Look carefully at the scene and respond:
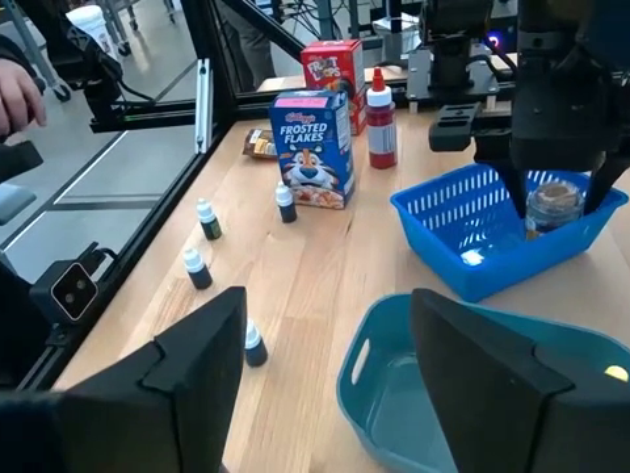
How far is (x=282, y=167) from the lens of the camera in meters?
0.475

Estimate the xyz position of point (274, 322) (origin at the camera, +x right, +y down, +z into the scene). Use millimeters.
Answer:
(-36, 75, 374)

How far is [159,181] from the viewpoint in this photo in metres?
2.333

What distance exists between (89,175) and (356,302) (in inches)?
103.70

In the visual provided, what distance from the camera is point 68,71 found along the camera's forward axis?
28.55 inches

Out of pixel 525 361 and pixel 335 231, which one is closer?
pixel 525 361

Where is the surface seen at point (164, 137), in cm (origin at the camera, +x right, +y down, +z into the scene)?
(-101.2, -66.7, 281.5)

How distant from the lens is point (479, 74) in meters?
0.645

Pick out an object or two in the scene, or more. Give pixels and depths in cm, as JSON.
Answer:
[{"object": "teal tray", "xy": [398, 400], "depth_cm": 29.9}, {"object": "blue basket", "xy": [492, 243], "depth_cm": 40.6}]

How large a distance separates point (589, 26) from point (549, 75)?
90 millimetres

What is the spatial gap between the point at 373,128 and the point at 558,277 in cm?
25.2

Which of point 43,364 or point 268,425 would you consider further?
point 43,364

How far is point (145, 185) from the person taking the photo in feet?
7.644

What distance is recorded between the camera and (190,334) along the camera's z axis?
7.6 centimetres

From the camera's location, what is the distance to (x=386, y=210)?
47.0 centimetres

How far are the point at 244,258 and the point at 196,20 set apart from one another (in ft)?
1.360

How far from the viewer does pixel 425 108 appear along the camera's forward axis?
64.3 cm

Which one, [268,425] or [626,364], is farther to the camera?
[268,425]
